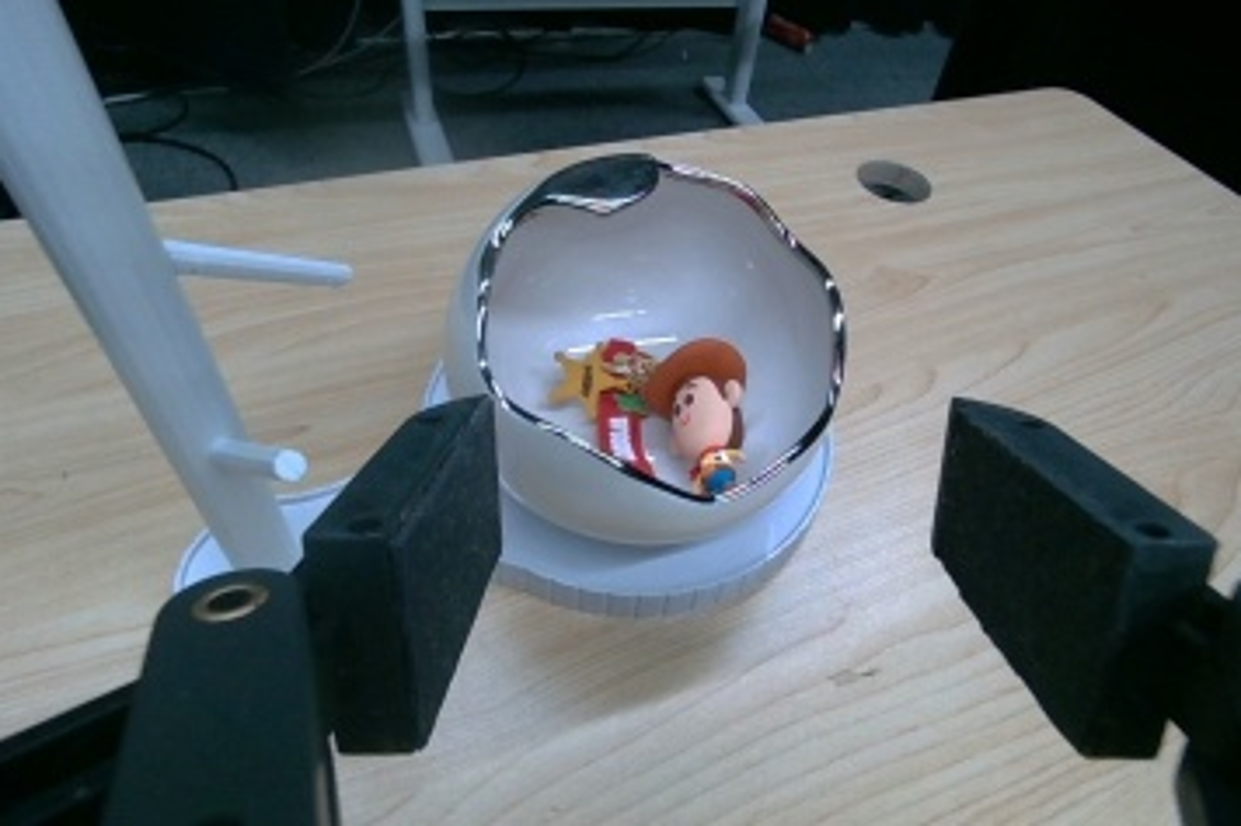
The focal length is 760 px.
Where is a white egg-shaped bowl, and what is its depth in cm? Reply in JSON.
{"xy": [639, 252], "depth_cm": 29.6}
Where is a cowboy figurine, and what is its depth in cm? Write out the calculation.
Position in the image: (695, 381)
Opposite edges: (693, 343), (693, 479)
Apparent size = 479 − 343 = 136 px
True size ≈ 5.0 cm
Distance from the camera = focal length × true size ÷ apparent size = 760 × 5.0 ÷ 136 = 27.9 cm
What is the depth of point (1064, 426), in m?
0.36
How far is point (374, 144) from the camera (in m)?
1.59
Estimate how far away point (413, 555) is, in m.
0.07
